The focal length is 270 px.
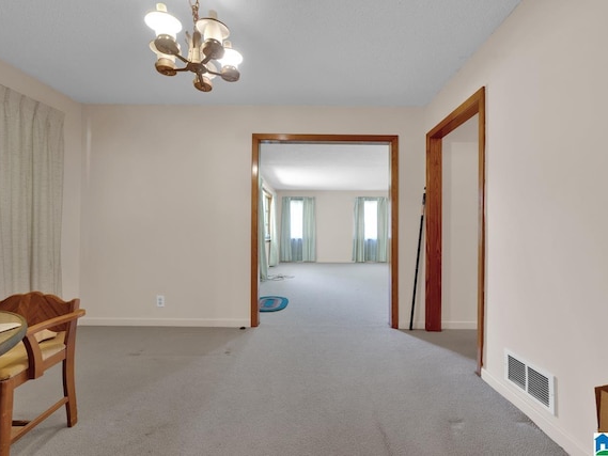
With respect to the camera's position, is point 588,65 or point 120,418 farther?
point 120,418

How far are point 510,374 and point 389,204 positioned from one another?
1714 mm

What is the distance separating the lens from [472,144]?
2.69 metres

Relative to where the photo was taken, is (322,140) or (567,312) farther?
(322,140)

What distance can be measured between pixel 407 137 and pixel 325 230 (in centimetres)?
592

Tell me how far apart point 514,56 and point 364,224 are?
700cm

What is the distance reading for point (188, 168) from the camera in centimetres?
288

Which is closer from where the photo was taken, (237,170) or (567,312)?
(567,312)

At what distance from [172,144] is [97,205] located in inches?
39.3

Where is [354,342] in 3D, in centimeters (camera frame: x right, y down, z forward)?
(46, 103, 244)

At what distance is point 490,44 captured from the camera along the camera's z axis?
1.75m

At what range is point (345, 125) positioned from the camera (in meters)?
2.80

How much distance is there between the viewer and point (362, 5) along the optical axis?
1.53m

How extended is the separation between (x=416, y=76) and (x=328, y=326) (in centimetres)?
247

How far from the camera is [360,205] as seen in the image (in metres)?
8.39

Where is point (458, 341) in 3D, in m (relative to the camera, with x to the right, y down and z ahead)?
(1.42, 1.03, 2.45)

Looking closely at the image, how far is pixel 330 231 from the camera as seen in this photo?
8587 millimetres

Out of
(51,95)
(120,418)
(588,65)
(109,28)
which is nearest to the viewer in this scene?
(588,65)

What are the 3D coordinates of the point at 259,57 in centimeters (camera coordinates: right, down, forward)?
(-33, -127, 203)

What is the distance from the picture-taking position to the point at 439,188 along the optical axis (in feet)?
8.69

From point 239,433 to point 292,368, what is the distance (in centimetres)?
66

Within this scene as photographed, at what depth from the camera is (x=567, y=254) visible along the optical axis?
47.7 inches

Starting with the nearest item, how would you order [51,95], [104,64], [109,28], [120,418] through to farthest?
[120,418] < [109,28] < [104,64] < [51,95]
